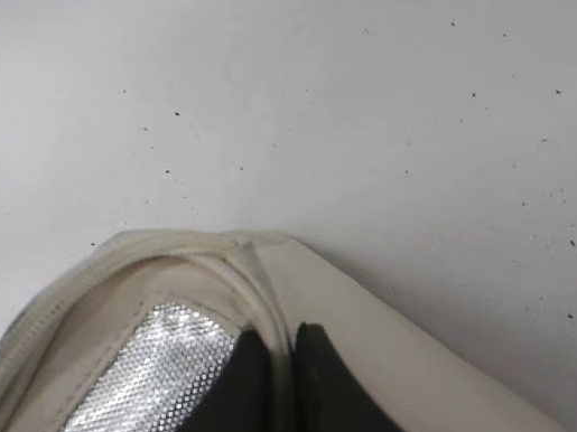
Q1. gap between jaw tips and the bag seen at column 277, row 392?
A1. about 0.020 m

